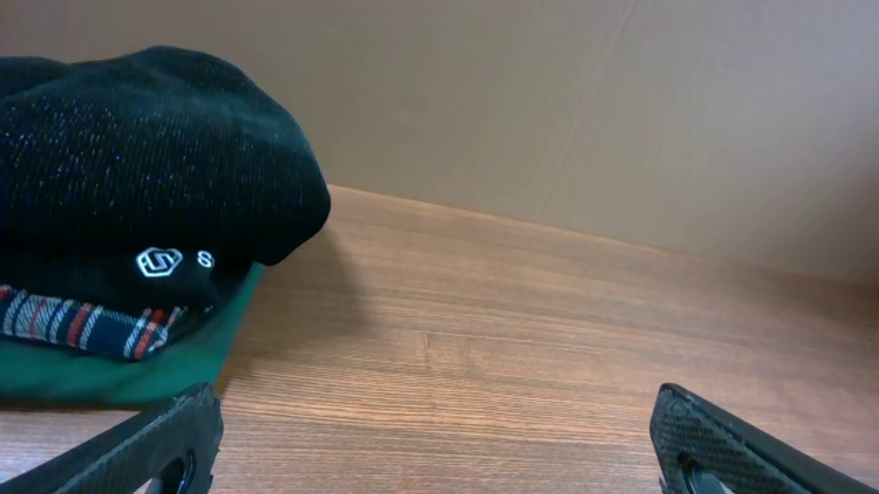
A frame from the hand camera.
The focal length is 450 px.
Input: Hey, how would you shift the striped cloth near (65, 323) so it ends up where the dark green garment near (50, 375) is? Use the camera's left/right, up/down and forward/back.
Output: 0.009 m to the left / 0.029 m down / 0.001 m forward
Input: Could you check whether the gripper is right or left of the black knit garment near (157, 157) in this image?
Output: right
Input: On screen, is the dark green garment near (50, 375) positioned down or up compared with the black knit garment near (157, 157)?
Output: down
